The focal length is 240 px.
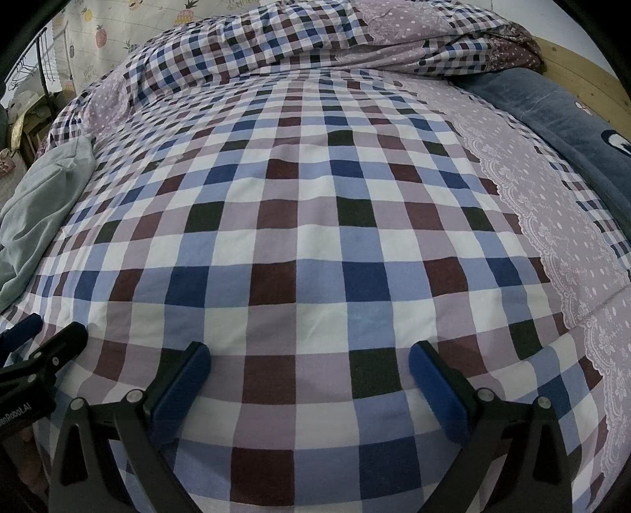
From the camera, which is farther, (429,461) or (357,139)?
(357,139)

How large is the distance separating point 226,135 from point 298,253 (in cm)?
19.7

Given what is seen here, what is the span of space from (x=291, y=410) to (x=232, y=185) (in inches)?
6.74

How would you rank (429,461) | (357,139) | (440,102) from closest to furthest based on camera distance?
(429,461) → (357,139) → (440,102)

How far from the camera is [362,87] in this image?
336 millimetres

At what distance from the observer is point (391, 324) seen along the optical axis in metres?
0.124

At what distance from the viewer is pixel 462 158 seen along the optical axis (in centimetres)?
21.0

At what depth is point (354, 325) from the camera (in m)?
0.124

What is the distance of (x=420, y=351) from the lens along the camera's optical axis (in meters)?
0.100

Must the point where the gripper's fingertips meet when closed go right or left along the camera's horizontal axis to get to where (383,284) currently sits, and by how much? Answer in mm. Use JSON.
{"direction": "right", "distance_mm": 40}

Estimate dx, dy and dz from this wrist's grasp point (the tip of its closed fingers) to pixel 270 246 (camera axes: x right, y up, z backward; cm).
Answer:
(-2.7, 5.4, -2.3)

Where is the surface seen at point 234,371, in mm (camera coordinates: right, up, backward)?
(-39, -49, -110)

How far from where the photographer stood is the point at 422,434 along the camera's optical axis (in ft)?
0.286

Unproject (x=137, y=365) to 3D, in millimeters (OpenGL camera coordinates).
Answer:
(-102, -54, -108)

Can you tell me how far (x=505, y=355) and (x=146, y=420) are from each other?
179 millimetres

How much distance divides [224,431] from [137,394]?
4.8cm

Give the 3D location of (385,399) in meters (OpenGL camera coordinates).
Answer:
(0.036, -0.060, -0.102)

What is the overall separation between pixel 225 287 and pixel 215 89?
1.776 ft

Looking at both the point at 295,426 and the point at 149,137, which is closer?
the point at 295,426

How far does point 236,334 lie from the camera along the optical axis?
12.0 cm

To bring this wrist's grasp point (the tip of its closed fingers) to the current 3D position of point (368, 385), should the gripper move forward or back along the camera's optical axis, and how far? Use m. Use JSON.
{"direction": "back", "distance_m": 0.023}

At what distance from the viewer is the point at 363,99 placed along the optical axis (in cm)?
29.5

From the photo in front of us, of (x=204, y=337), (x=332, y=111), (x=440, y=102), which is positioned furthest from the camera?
(x=440, y=102)

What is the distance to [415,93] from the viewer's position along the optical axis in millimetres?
336

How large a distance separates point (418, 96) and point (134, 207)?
47.0 cm

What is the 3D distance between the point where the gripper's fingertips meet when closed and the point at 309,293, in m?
0.026
